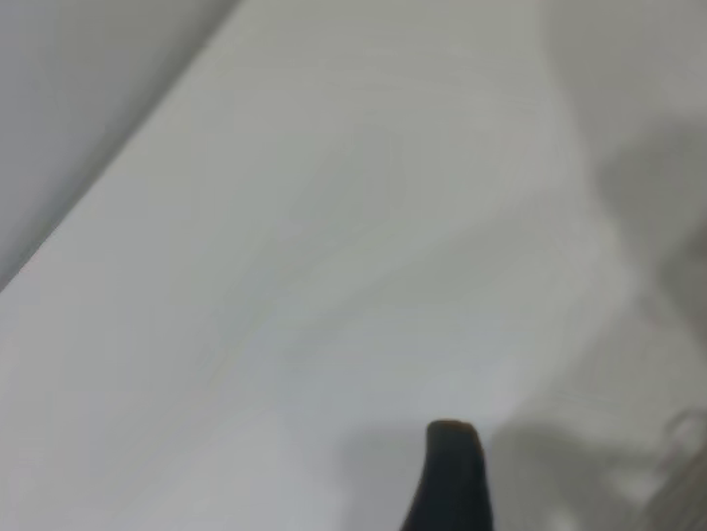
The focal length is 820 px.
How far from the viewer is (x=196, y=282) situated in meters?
0.391

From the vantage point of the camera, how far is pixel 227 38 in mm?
420

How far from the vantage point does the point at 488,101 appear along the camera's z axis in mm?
390

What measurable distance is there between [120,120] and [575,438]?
0.868 ft

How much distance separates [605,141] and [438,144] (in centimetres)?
7.6

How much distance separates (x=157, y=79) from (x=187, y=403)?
0.163 meters

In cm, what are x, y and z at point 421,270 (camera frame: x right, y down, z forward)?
(3.1, 0.2, 37.6)

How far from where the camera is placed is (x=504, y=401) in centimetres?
35.6

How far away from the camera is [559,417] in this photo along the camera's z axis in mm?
350

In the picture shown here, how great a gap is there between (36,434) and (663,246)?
0.971 ft

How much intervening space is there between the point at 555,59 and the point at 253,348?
0.641 ft

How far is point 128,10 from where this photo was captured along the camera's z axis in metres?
0.380

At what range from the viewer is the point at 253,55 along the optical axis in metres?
0.415

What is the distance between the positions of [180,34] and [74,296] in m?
0.139

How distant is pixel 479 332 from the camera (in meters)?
0.365

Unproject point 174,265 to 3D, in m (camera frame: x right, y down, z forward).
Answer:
(-0.085, 0.000, 0.395)

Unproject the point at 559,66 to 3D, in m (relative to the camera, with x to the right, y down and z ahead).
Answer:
(0.096, -0.093, 0.388)

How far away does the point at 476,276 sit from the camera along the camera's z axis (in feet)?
1.217
